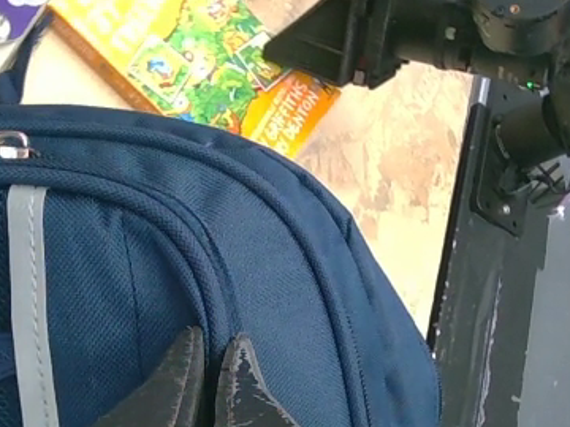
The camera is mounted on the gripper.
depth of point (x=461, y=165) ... 63.5 cm.
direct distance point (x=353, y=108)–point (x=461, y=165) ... 14.1 cm.
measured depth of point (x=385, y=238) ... 54.5 cm.
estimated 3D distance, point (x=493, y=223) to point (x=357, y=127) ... 17.8 cm.
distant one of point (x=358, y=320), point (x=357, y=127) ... Point (x=357, y=127).
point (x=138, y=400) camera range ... 9.8 cm.
